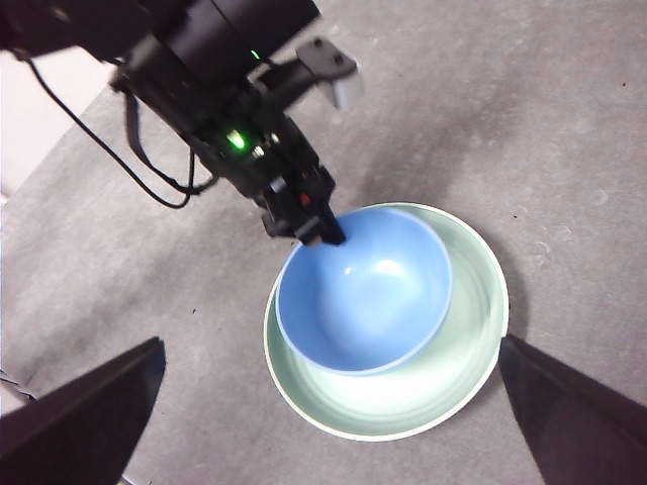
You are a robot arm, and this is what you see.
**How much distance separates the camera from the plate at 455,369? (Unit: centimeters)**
Maybe 33.8 centimeters.

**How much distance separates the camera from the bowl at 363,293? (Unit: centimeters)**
Maybe 38.6 centimeters.

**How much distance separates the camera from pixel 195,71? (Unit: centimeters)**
Maybe 24.9 centimeters.

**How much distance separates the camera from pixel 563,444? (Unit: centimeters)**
Maybe 9.4 centimeters.

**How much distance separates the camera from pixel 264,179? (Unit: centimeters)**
Maybe 29.8 centimeters.

